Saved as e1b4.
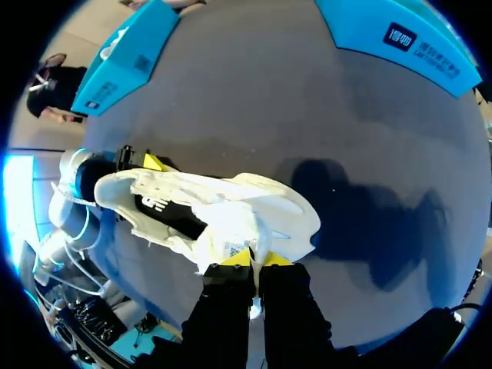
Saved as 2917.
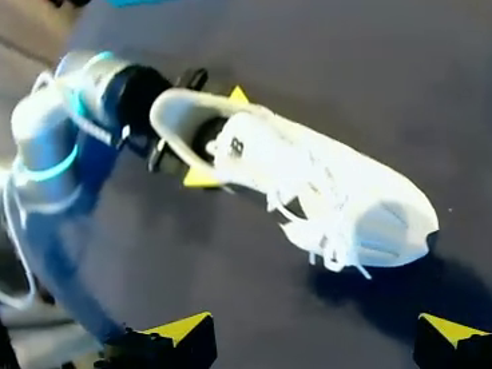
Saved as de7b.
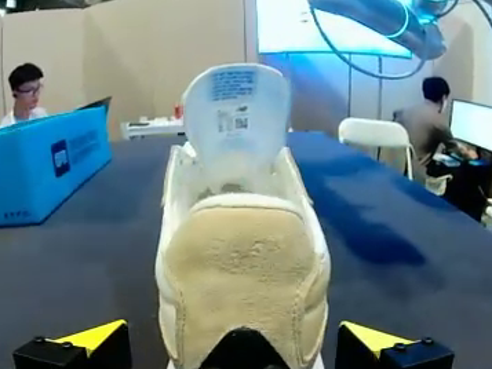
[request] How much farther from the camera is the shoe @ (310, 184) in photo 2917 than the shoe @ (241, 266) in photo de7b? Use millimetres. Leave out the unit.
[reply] 134
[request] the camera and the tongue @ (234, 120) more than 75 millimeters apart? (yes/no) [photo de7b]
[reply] yes
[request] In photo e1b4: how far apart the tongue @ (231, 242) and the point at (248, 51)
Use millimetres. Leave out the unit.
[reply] 290
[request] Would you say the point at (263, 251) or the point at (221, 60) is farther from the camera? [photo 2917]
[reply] point at (221, 60)
